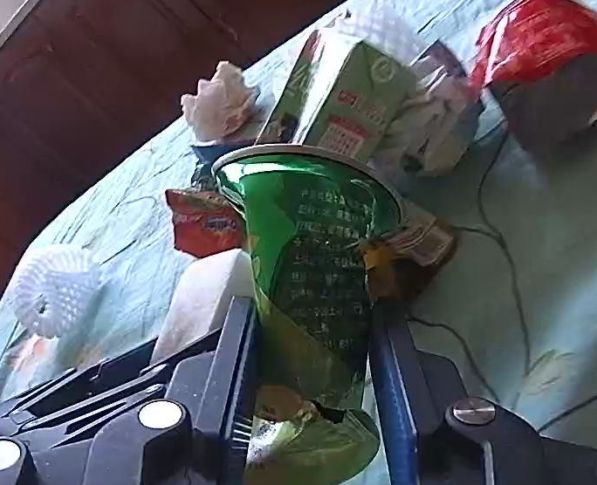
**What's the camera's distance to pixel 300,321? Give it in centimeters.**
11.2

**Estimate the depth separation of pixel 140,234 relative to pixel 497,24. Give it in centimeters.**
25.0

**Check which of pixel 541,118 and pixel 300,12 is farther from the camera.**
pixel 300,12

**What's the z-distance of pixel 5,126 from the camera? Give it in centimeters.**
143.1

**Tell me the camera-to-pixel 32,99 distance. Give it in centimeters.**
140.8

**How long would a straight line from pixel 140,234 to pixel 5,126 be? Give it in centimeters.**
128.8

